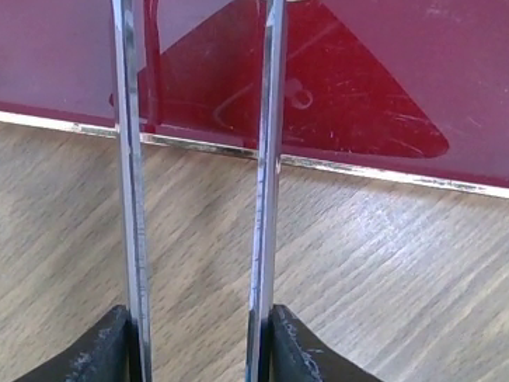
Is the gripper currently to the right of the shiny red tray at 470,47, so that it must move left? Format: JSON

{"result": false}

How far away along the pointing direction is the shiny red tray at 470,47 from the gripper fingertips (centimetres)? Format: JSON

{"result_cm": 7.5}

